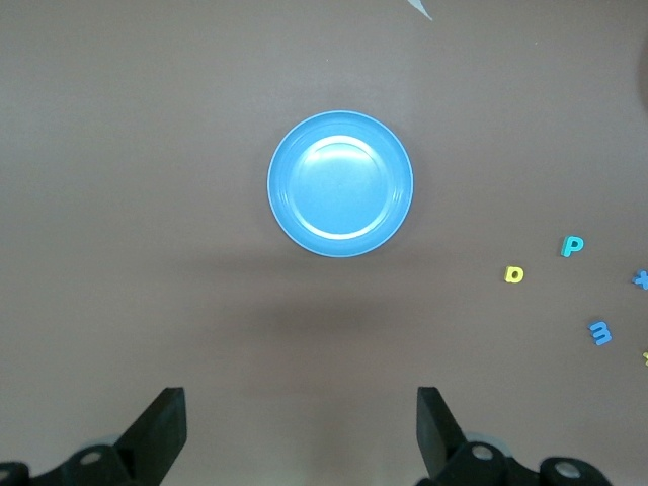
the blue plate at pixel (x=340, y=179) est. width (inches):
7.7
